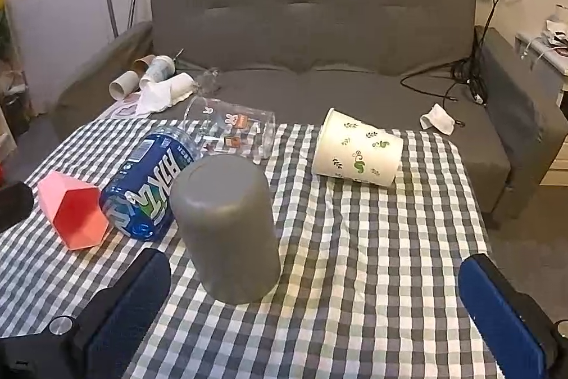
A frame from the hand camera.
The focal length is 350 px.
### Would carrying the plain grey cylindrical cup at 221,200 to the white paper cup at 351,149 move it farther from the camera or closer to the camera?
farther

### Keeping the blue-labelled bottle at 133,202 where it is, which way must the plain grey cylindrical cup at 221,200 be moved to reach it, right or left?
left

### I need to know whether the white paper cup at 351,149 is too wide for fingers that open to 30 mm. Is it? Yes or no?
yes

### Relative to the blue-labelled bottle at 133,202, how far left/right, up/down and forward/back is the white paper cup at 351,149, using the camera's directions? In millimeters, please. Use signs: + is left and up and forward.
(-191, 46, 67)

